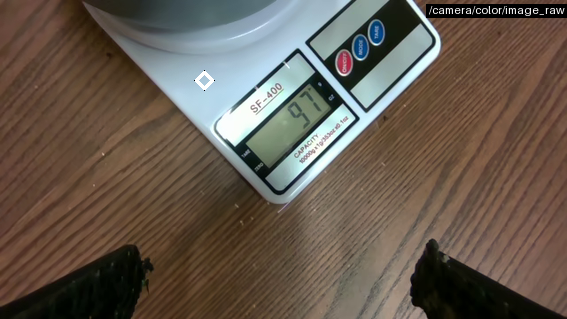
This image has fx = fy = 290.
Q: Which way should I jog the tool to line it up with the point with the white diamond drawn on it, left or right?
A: Going by the photo, left.
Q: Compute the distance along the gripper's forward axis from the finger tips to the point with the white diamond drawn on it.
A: 9.4 centimeters forward.
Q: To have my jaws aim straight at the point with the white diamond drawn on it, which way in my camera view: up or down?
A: Looks like up.
